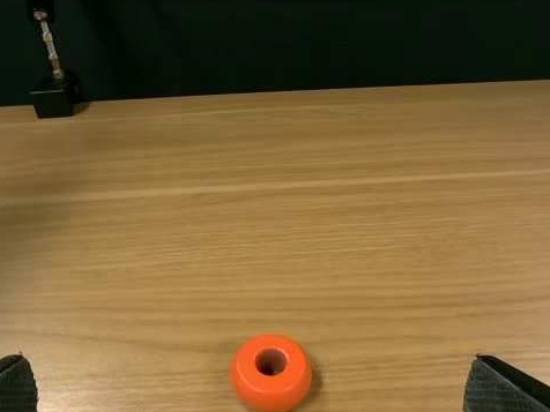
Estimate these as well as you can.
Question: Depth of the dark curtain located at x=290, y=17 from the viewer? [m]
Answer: That's 0.65 m.

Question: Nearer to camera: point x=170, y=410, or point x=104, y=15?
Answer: Pretty sure it's point x=170, y=410.

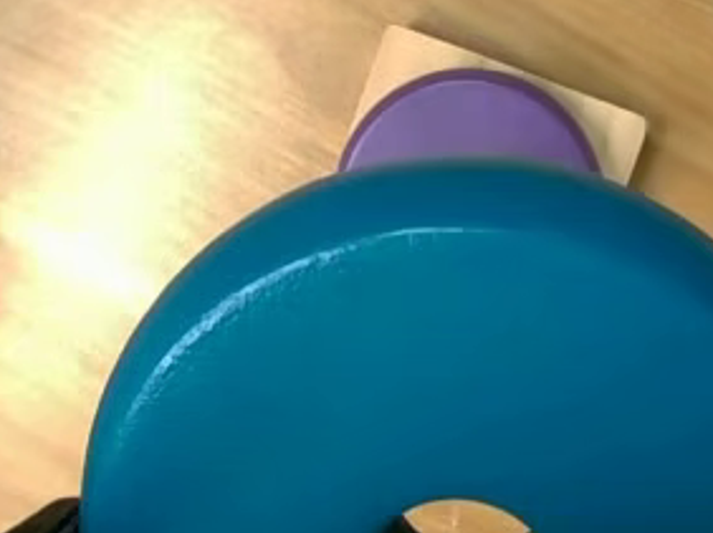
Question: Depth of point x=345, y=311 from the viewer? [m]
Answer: That's 0.07 m.

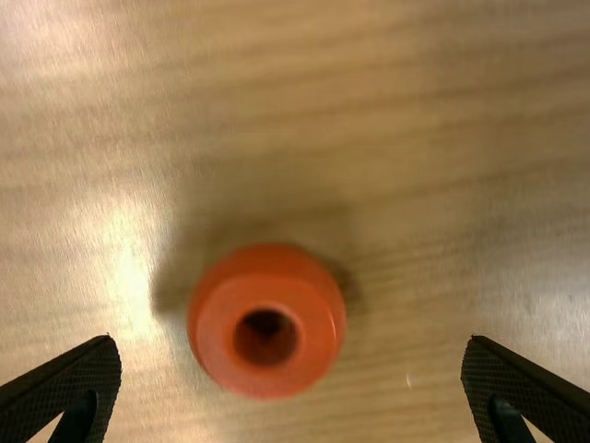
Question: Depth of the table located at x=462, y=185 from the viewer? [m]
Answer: That's 0.10 m.

